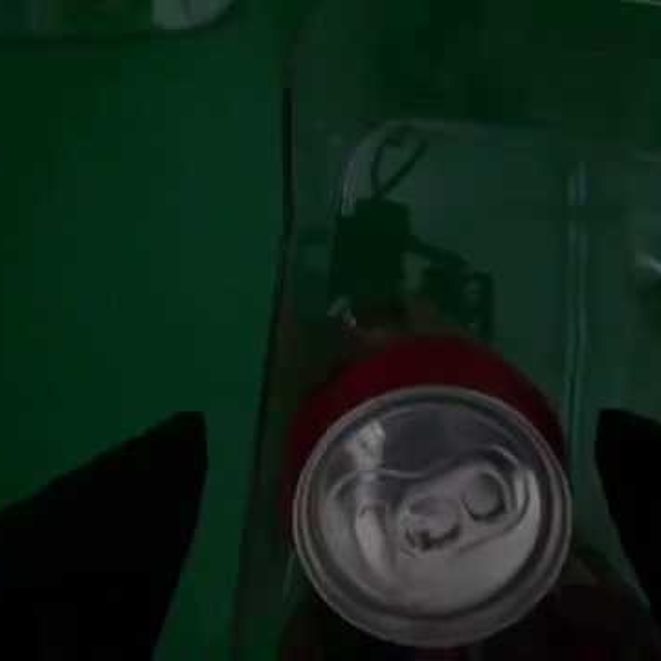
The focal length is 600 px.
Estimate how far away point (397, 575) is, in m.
0.12
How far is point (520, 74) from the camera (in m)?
0.23
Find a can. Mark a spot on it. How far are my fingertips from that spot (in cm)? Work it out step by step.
Where the fingertips would meet: pixel (388, 437), depth ≈ 10.9 cm
Can: pixel (430, 502), depth ≈ 12.0 cm
Ahead = object depth - fingertip depth = 12.0 - 10.9 = 1.1 cm
Right of the fingertips ≈ 1.0 cm
Down from the fingertips ≈ 1.5 cm
Distance = √(ahead² + right² + down²) = √(1.1² + 1.0² + 1.5²) = 2.1 cm
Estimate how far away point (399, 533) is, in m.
0.12
